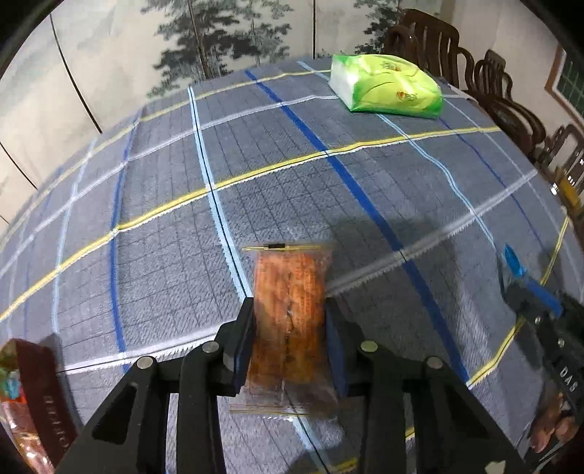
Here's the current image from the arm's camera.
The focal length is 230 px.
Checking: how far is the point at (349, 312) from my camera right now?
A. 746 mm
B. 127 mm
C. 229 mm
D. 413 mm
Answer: B.
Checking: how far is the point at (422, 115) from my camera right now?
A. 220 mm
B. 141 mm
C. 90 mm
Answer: A.
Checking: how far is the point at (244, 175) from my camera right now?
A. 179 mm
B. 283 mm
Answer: A.
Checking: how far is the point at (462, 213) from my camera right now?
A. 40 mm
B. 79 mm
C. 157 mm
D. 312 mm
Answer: C.
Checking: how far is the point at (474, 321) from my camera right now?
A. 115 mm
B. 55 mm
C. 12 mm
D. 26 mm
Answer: A.
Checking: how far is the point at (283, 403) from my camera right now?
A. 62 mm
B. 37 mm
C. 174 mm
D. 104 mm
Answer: D.
